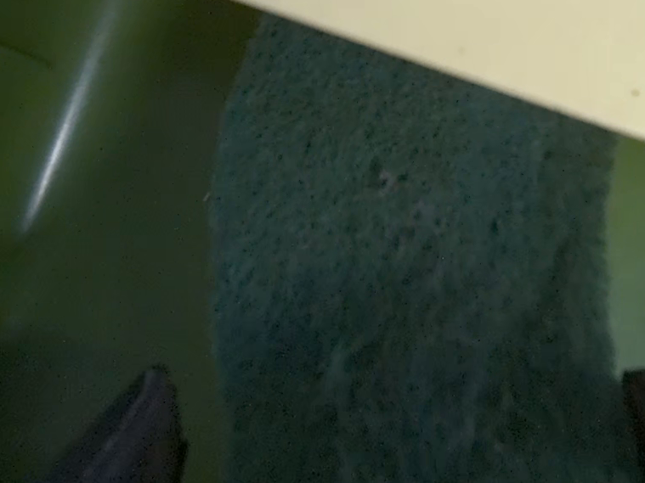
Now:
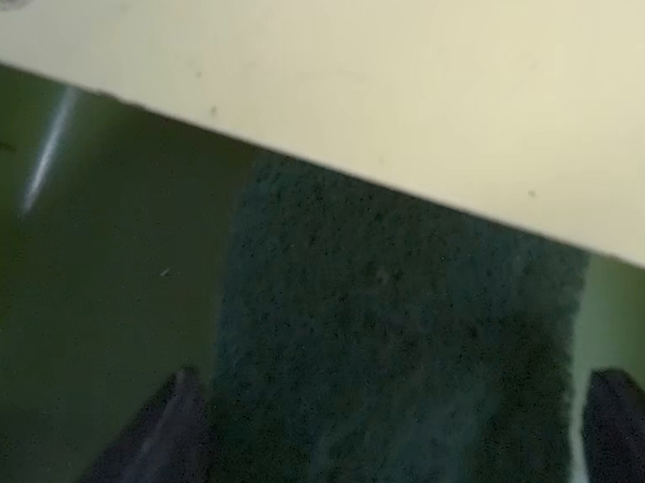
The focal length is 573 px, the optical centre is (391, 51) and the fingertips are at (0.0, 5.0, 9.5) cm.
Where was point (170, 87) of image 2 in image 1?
out of view
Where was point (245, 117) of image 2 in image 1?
out of view
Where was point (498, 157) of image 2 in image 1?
[592, 52]
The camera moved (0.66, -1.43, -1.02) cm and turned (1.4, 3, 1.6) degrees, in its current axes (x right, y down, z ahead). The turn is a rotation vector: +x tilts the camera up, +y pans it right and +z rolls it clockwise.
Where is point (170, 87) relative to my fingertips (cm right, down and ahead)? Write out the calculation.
Match in image 1: out of view, so can't triangulate
Estimated depth: about 8.9 cm
Right of the camera = (x - centre x) * depth / focal length = (170 - 391) * 8.9 / 573 = -3.4 cm
Down from the camera = (y - centre y) * depth / focal length = (87 - 51) * 8.9 / 573 = 0.6 cm
From the fingertips = (right, down, depth) - fingertips = (-3.4, 0.6, 8.9) - (0.0, 5.0, 9.5) = (-3.4, -4.4, -0.6) cm
Between the fingers? no
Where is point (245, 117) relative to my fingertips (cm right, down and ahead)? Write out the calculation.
Match in image 1: out of view, so can't triangulate
Estimated depth: about 8.8 cm
Right of the camera = (x - centre x) * depth / focal length = (245 - 391) * 8.8 / 573 = -2.2 cm
Down from the camera = (y - centre y) * depth / focal length = (117 - 51) * 8.8 / 573 = 1.0 cm
From the fingertips = (right, down, depth) - fingertips = (-2.2, 1.0, 8.8) - (0.0, 5.0, 9.5) = (-2.2, -4.0, -0.7) cm
Between the fingers? no
